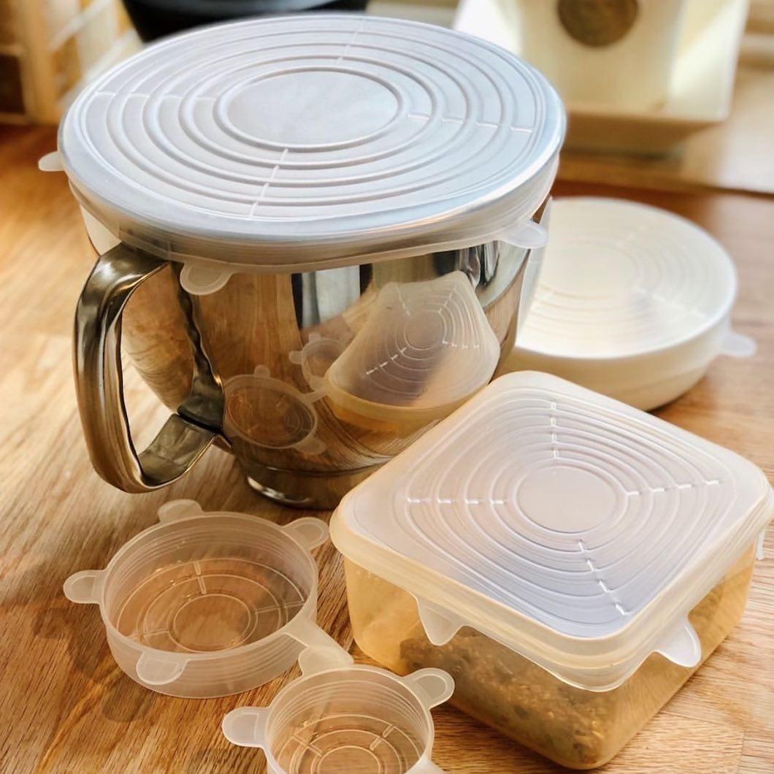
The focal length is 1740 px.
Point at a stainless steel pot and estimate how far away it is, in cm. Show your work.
Position in the image: (301, 243)
Edges: (88, 440), (506, 53)
Size in pixels = √((506 - 88)² + (440 - 53)²) = 570 px
Physical size ≈ 26.0 cm
Depth = focal length × physical size / size in pixels = 1740 × 26.0 / 570 = 79.4 cm
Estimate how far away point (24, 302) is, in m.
1.058
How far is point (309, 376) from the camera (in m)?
0.796
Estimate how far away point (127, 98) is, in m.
0.826
